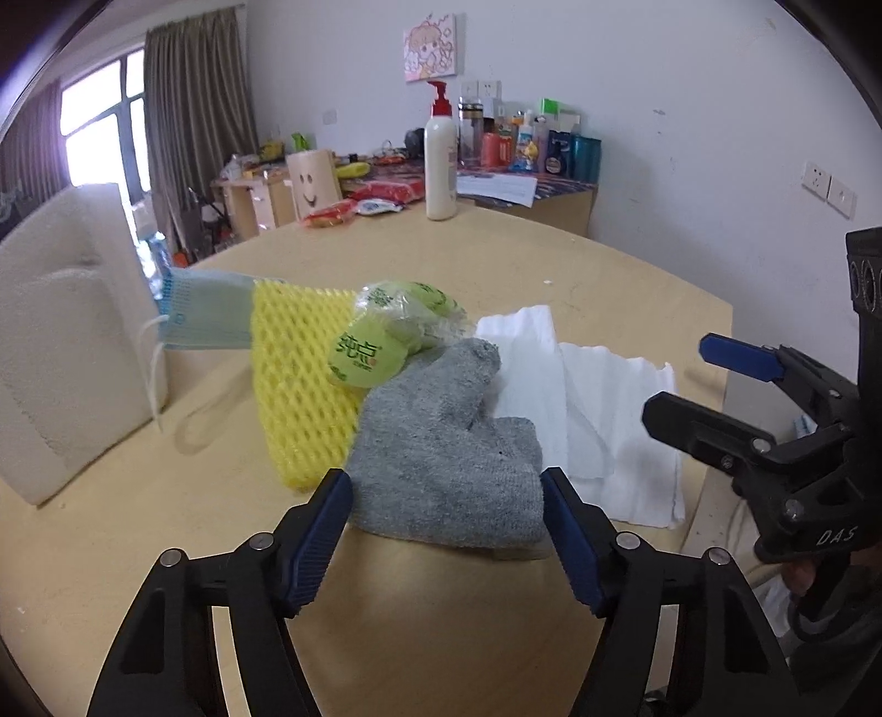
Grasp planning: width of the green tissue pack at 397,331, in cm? 3.7 cm
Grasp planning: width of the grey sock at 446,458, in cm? 7.3 cm
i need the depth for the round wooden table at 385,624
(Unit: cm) That's 9.8 cm.
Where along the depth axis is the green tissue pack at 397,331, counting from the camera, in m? 0.138 m from the camera.
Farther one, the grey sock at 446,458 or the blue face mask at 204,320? the blue face mask
